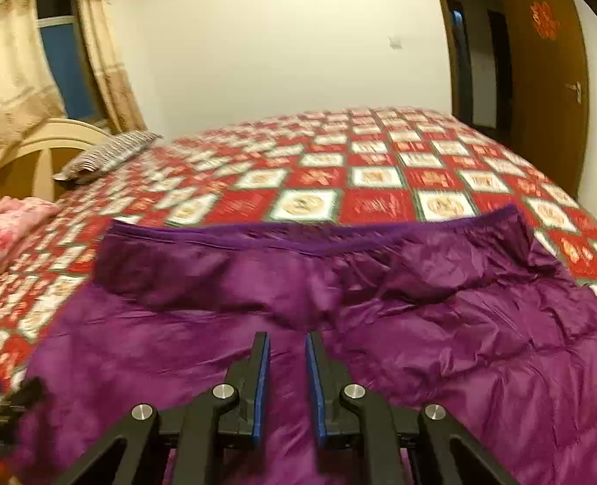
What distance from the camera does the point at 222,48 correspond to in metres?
1.537

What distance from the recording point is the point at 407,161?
0.439m

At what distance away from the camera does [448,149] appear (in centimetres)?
48.3

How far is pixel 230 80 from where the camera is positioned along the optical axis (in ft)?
5.546

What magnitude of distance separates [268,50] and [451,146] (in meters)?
1.689

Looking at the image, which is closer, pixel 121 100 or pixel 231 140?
pixel 231 140

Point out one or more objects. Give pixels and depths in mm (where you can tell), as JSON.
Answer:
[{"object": "purple puffer jacket", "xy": [369, 340]}, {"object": "bed", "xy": [374, 166], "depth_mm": 436}, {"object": "headboard", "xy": [21, 166]}]

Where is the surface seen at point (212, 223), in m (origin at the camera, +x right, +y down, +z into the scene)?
(-0.114, -0.026, 0.343)

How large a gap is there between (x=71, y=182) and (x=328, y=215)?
1.510 metres

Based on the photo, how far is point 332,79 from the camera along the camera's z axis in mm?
1699

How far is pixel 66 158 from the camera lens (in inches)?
40.97

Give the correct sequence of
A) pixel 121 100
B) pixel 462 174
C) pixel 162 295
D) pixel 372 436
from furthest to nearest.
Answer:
pixel 121 100, pixel 462 174, pixel 162 295, pixel 372 436

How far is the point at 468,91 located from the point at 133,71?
3826 millimetres

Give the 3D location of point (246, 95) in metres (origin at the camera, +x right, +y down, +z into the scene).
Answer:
(-0.368, -1.108, 1.763)

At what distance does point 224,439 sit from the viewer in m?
0.054

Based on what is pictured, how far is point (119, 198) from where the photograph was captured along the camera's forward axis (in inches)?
22.94

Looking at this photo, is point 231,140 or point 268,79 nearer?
point 231,140

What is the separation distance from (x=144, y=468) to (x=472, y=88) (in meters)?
4.227
